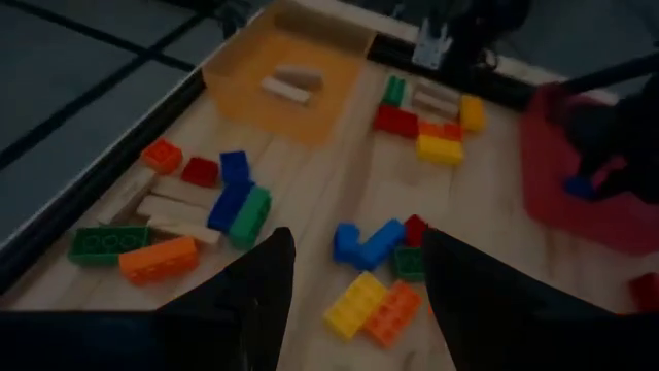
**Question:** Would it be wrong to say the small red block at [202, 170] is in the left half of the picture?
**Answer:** no

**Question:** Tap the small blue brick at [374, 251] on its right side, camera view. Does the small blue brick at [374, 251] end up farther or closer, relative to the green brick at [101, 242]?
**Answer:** closer

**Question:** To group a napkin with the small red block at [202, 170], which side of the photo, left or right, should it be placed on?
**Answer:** left

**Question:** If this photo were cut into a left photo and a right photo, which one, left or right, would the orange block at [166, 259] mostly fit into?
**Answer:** left

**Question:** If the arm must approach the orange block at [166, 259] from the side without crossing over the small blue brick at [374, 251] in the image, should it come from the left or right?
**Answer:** left

